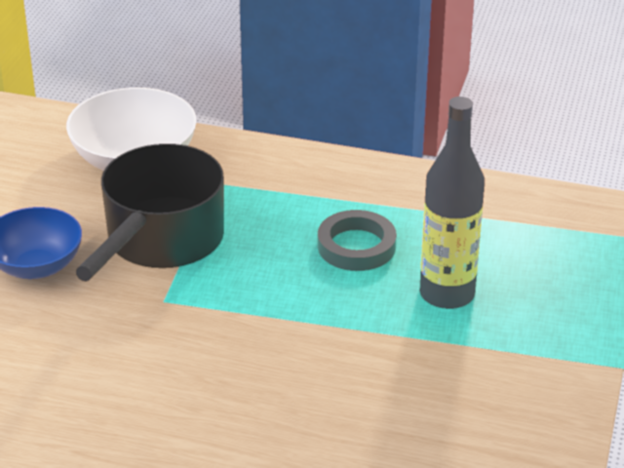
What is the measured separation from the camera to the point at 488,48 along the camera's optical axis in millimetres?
4397

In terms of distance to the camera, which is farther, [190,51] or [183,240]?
[190,51]

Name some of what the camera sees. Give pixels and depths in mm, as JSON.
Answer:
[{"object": "bowl", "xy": [37, 242], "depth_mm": 2165}, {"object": "bottle", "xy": [452, 215], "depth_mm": 1969}]

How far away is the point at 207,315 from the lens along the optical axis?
6.733 feet

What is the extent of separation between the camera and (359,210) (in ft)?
7.213

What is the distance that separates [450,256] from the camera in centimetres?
201.0

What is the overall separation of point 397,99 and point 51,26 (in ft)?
4.446

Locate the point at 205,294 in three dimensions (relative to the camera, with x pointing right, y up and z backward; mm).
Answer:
(-144, -82, -2085)

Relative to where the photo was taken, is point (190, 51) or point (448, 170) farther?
point (190, 51)

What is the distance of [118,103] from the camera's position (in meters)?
2.380

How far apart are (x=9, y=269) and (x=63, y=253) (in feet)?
0.331

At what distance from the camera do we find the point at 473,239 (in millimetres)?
2004

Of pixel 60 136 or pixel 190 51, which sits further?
pixel 190 51

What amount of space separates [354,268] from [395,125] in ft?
5.002

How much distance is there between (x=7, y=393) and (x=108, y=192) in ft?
1.199

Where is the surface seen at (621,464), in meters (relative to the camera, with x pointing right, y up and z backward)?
(0.621, -0.463, -3.102)

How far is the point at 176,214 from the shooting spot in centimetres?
207.5

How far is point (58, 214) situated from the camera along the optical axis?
2.159 m
